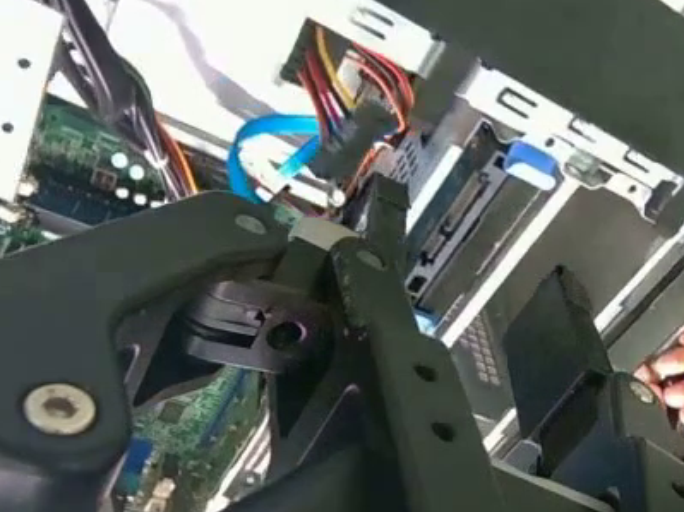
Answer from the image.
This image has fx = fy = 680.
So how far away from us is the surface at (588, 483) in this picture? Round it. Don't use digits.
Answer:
Ten centimetres.
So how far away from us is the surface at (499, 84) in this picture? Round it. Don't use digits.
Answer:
Nineteen centimetres.
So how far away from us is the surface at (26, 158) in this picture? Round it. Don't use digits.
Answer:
Twenty-one centimetres.
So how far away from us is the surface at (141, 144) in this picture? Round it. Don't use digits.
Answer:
Thirty centimetres.
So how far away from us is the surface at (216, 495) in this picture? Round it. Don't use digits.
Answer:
Forty-two centimetres.
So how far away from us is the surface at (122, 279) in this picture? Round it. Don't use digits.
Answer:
Nine centimetres.
